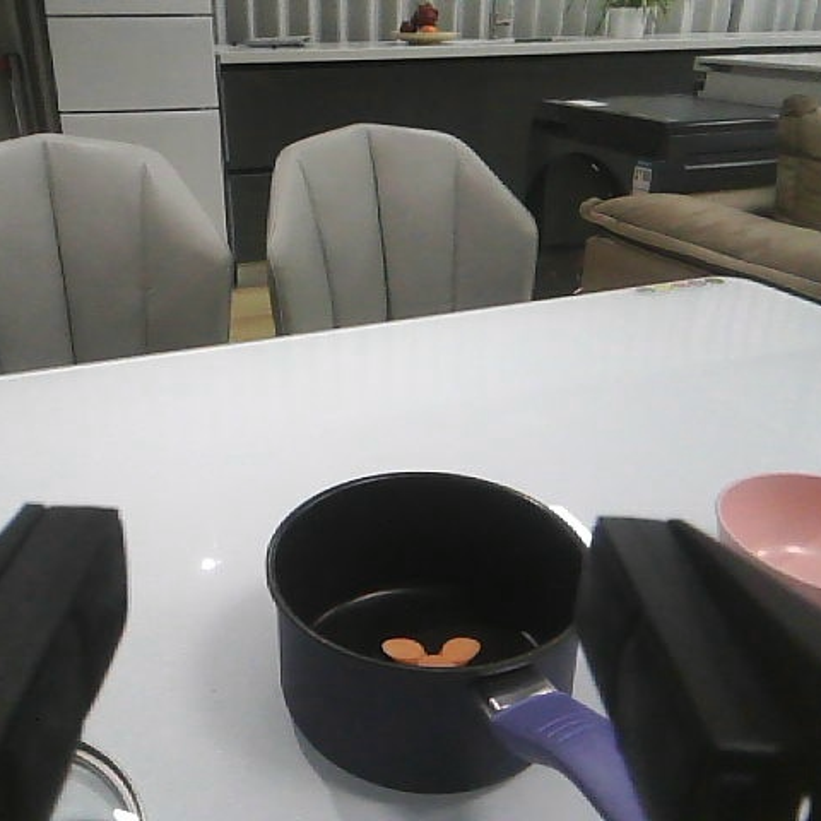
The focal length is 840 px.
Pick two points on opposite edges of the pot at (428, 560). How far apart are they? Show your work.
True span ≈ 17.7 cm
Opposite edges: (401, 474), (470, 788)
Span in the image = √((470 − 401)² + (788 − 474)²) = 321 px
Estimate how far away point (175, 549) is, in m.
0.59
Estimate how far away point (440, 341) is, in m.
0.96
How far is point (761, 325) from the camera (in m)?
0.99
